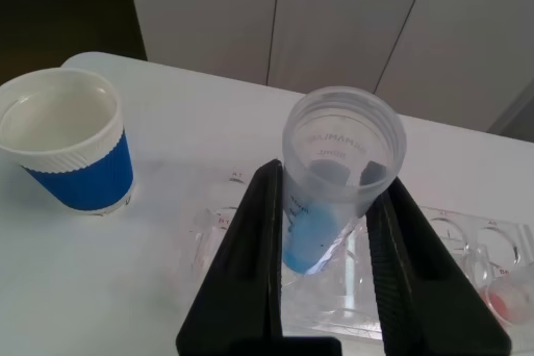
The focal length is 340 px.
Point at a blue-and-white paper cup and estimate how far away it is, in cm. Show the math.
Pixel: (49, 115)
Edge pixels: (34, 176), (111, 84)
Size in the image = √((111 - 34)² + (176 - 84)²) = 120 px
Actual size ≈ 7.7 cm
Distance from the camera = focal length × actual size / size in the image = 340 × 7.7 / 120 = 21.8 cm
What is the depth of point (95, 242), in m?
0.259
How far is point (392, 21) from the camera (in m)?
1.005
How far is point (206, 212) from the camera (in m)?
0.285
